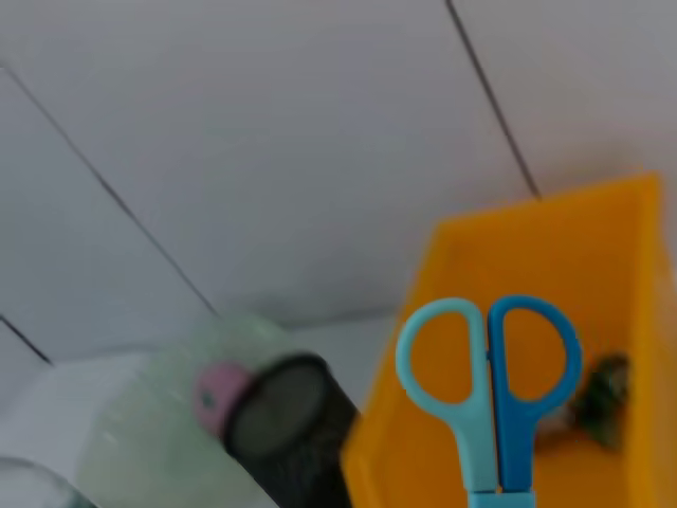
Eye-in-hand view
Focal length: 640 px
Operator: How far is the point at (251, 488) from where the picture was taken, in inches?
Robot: 20.4 in
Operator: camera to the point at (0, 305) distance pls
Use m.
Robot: 0.904 m
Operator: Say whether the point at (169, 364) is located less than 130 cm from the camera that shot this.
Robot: yes
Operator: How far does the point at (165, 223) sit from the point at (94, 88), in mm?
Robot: 147 mm
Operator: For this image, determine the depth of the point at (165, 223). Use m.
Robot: 0.646 m
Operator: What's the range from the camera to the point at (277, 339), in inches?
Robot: 23.1 in
